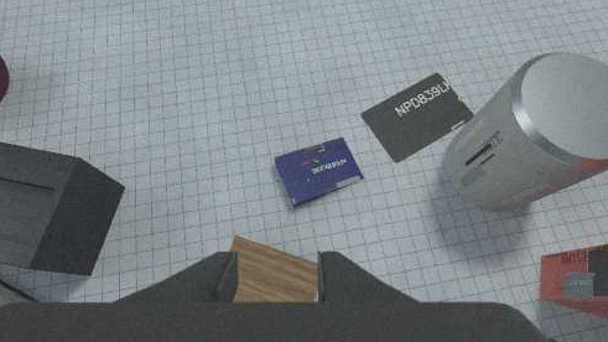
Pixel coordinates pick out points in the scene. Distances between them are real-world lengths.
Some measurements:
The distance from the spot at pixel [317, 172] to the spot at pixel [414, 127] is 95 millimeters.
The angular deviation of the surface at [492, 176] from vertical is 0 deg.
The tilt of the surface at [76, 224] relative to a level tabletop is 90 deg.
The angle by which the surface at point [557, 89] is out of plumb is 90 deg.
